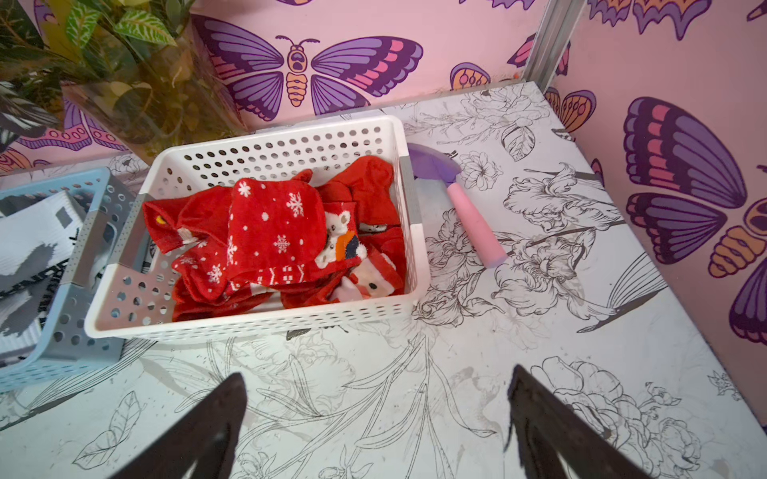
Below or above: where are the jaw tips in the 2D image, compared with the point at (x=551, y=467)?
above

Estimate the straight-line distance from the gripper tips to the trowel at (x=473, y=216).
9.6in

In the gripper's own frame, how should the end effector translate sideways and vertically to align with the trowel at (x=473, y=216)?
4.2in right, 1.2in down

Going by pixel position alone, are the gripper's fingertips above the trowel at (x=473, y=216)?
no

